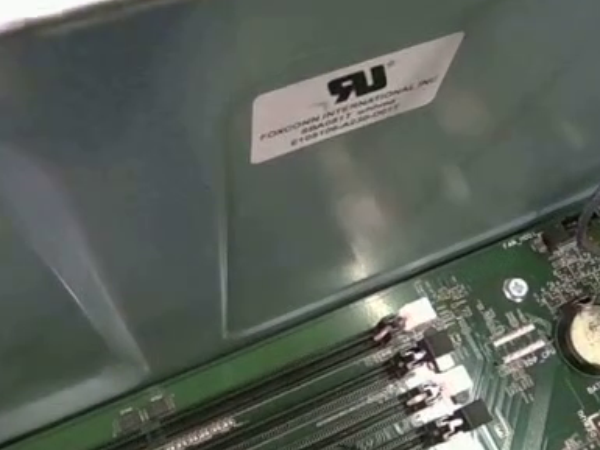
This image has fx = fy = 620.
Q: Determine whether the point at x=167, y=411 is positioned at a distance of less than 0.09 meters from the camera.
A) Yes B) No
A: B
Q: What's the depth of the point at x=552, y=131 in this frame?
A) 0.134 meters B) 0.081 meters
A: A
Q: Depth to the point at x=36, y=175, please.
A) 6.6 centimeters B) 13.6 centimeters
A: A
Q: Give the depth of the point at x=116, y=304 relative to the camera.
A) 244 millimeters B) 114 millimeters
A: B
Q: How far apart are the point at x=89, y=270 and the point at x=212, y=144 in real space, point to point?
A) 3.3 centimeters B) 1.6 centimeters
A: A
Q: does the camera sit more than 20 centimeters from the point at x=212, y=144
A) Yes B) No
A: B
